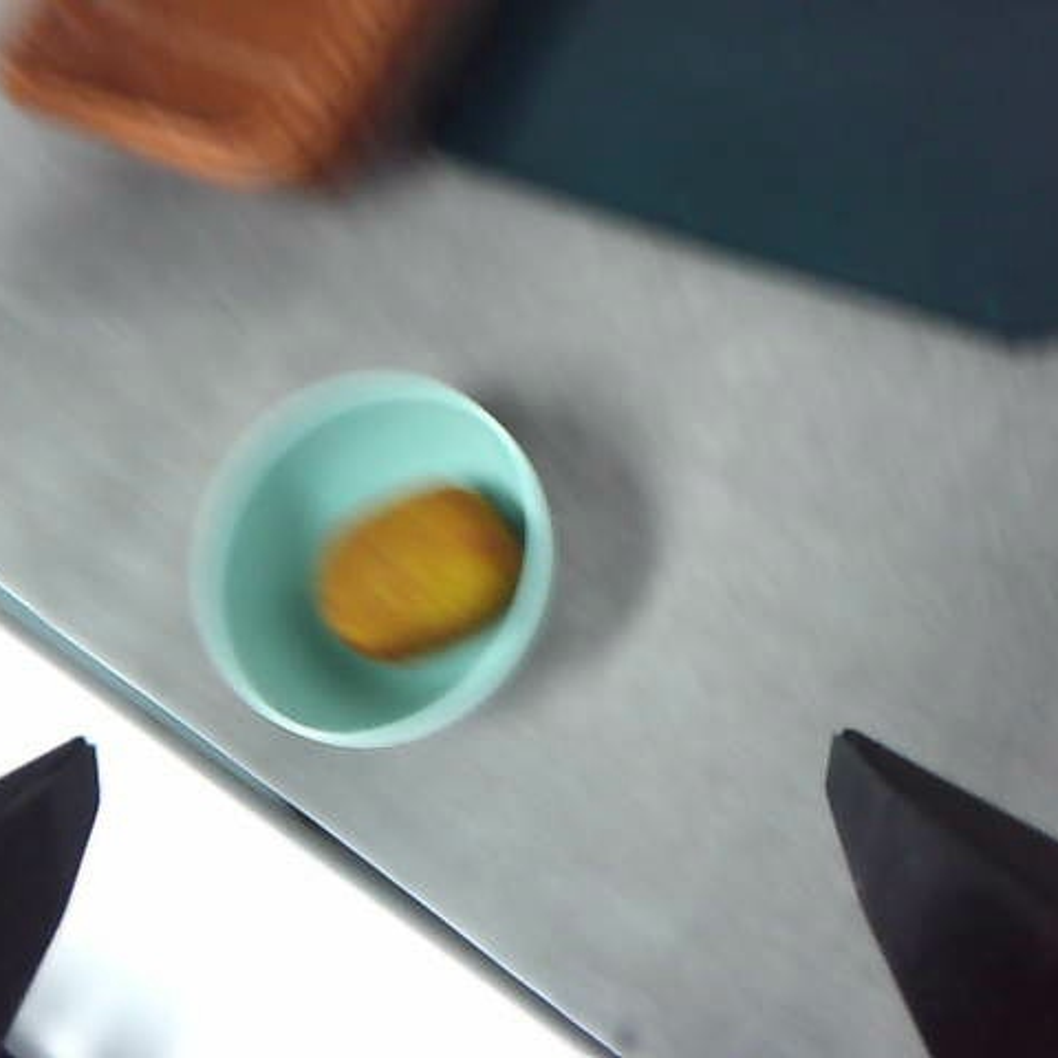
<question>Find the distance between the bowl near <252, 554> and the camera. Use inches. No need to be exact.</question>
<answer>Depth: 14 inches.</answer>
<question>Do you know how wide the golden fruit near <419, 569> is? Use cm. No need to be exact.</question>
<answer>It measures about 7 centimeters.</answer>
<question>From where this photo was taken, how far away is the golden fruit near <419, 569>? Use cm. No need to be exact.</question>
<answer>Approximately 32 centimeters.</answer>
